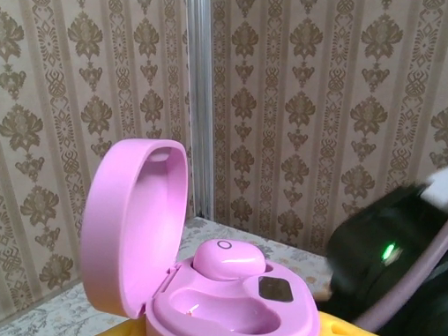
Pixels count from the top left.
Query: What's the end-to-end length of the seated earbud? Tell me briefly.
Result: around 2.0 cm
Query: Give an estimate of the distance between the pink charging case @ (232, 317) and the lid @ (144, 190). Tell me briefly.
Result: It comes to 4.0 cm.
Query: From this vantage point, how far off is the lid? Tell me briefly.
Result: I'd say 9.2 cm.
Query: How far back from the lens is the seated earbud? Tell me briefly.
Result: Approximately 9.3 cm.
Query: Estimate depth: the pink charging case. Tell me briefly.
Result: The pink charging case sits about 8.0 cm away.
